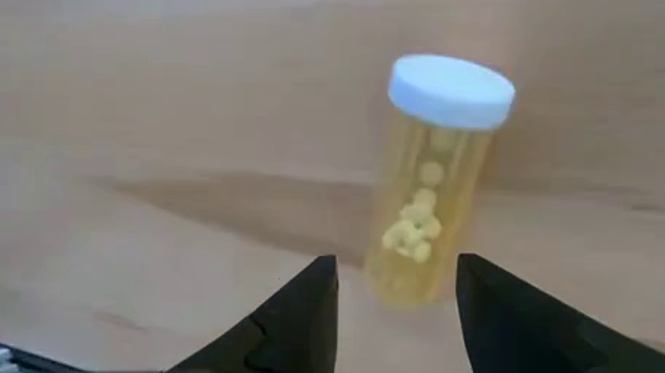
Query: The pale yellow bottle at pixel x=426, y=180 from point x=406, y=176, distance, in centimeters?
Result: 0.6 centimeters
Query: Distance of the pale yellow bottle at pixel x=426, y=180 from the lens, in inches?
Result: 4.7 inches
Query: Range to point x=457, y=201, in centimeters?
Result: 12.2 centimeters
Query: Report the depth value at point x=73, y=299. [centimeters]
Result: 23.8 centimeters
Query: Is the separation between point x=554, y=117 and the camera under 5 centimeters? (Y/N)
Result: N
